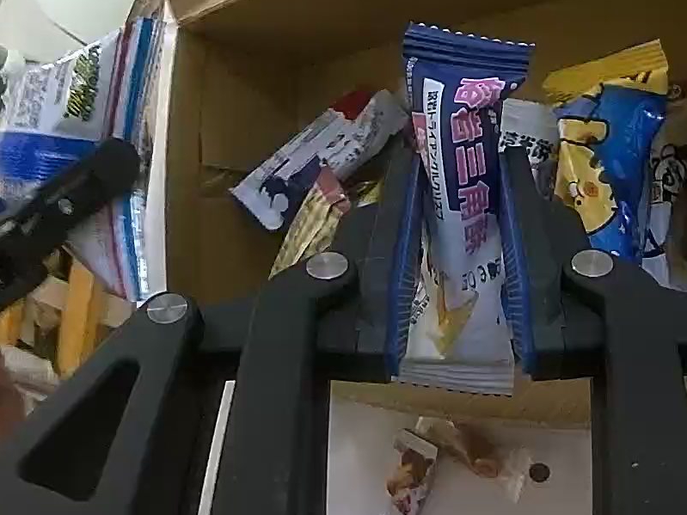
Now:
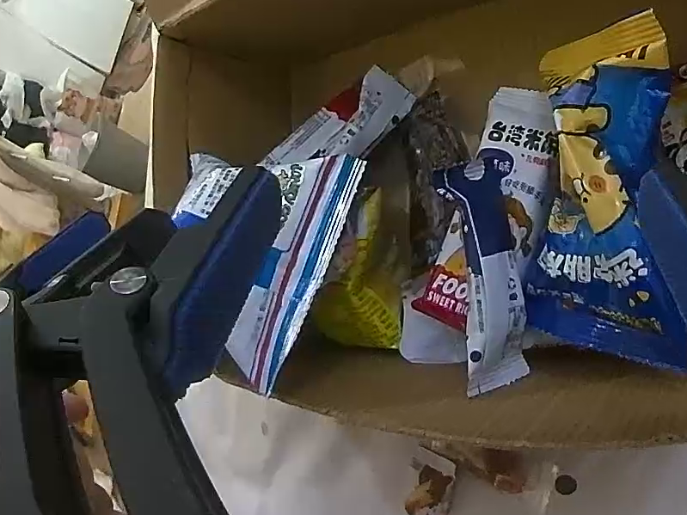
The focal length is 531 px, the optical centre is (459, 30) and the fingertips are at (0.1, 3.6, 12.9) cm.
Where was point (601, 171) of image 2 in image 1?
[595, 179]
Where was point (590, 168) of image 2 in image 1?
[585, 175]
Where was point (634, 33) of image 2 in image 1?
[641, 59]
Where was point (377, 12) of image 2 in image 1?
[388, 20]
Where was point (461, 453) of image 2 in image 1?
[443, 437]
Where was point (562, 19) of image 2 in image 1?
[560, 37]
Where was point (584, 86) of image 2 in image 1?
[589, 101]
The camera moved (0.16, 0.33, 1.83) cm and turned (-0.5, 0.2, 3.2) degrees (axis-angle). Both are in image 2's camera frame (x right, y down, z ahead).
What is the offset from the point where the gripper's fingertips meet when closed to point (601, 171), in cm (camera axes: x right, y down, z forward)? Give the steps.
In image 1: (595, 179)
Lens distortion: small
Corrected for the turn = (595, 179) rotated by (0.5, -0.2, -3.2) degrees = (601, 166)
Parallax in y = 166 - 171 = -5 px, too small to triangulate
Estimated depth ≈ 14.9 cm
Right of the camera ≈ 4.2 cm
Down from the camera ≈ 4.2 cm
From the fingertips = (right, down, depth) - fingertips = (4.2, 4.2, 14.9) - (0.1, 3.6, 12.9) = (4.1, 0.6, 2.0) cm
If I closed now, would that point be between the fingertips? no
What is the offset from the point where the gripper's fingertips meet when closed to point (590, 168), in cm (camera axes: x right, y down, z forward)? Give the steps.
In image 1: (585, 175)
Lens distortion: small
Corrected for the turn = (585, 175) rotated by (0.5, -0.2, -3.2) degrees = (591, 163)
Parallax in y = 163 - 168 = -5 px, too small to triangulate
Estimated depth ≈ 15.0 cm
Right of the camera ≈ 3.9 cm
Down from the camera ≈ 4.1 cm
From the fingertips = (right, down, depth) - fingertips = (3.9, 4.1, 15.0) - (0.1, 3.6, 12.9) = (3.8, 0.5, 2.1) cm
If I closed now, would that point be between the fingertips? no
